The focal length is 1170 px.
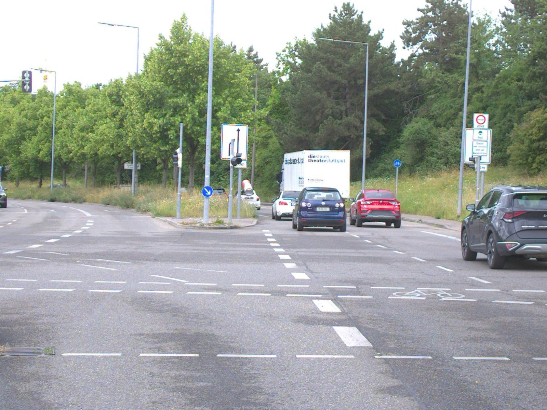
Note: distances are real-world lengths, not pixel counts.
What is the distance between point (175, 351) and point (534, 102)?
70315 millimetres

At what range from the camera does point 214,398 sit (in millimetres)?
8434

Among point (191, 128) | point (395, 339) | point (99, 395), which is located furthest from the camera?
point (191, 128)

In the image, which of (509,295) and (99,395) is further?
(509,295)

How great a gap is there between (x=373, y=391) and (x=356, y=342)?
262 cm

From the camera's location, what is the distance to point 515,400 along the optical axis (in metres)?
8.51

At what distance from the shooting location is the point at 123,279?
18641 mm

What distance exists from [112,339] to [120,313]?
2273 millimetres

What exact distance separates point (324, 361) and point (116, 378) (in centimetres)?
193

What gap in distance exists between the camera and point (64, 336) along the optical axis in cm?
1137

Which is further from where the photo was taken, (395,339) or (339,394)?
(395,339)

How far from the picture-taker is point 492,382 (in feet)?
30.2

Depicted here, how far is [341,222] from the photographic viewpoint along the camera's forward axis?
133 ft

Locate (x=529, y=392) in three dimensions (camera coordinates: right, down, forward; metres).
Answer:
(1.90, 1.39, 8.74)

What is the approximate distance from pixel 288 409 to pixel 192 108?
54.0 meters

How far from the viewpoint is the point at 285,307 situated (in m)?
14.8

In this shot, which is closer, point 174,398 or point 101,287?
point 174,398

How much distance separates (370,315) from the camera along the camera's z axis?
13752 millimetres

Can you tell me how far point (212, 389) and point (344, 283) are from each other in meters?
10.1

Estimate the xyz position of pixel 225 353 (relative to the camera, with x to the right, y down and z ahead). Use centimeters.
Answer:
(-43, 132, 1048)

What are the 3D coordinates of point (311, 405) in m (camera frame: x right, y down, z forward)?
(0.26, 1.38, 8.14)

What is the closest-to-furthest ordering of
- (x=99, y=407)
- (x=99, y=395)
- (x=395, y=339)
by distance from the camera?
(x=99, y=407), (x=99, y=395), (x=395, y=339)

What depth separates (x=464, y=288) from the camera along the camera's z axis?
59.8ft
